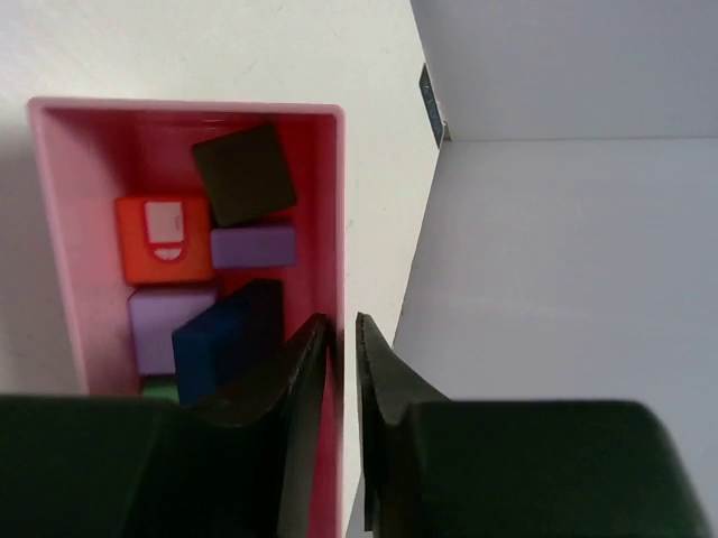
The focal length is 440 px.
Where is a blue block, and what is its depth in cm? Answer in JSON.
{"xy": [238, 331], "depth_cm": 14.3}
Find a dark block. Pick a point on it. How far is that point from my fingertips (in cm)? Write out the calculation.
Where the fingertips would meet: pixel (340, 324), depth ≈ 14.9 cm
Dark block: pixel (242, 167), depth ≈ 14.4 cm
Forward = object depth - fingertip depth = 14.4 - 14.9 = -0.5 cm
Right of the fingertips ≈ -3.2 cm
Down from the fingertips ≈ -5.2 cm
Total distance = sqrt(forward^2 + right^2 + down^2) = sqrt((-0.5)^2 + (-3.2)^2 + (-5.2)^2) = 6.1 cm
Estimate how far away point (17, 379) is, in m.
0.145
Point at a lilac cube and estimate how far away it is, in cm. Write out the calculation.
Pixel: (267, 246)
Edge pixels: (211, 247), (295, 244)
Apparent size = sqrt((295 - 211)^2 + (247 - 244)^2) = 84 px
Actual size ≈ 2.9 cm
Distance from the camera = focal length * actual size / apparent size = 440 * 2.9 / 84 = 15.2 cm
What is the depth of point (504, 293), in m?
0.521
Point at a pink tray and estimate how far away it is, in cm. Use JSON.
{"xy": [106, 150], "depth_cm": 13.4}
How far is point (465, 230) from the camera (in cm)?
57.5
